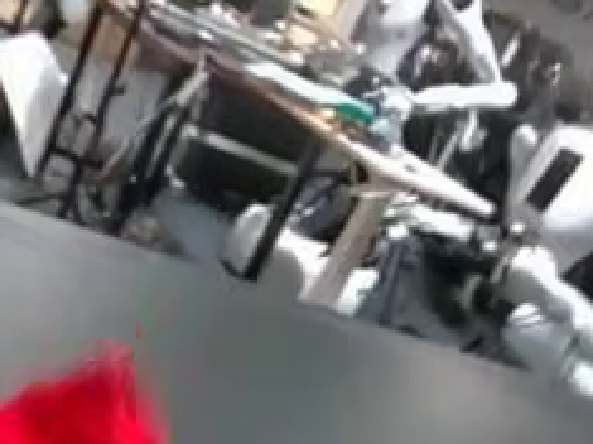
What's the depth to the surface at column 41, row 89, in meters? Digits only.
3.280
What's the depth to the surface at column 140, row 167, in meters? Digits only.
2.307
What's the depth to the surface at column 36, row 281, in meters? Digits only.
0.506
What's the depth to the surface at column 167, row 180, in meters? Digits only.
3.903
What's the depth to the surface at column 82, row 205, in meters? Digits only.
2.680
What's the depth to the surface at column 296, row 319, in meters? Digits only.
0.670
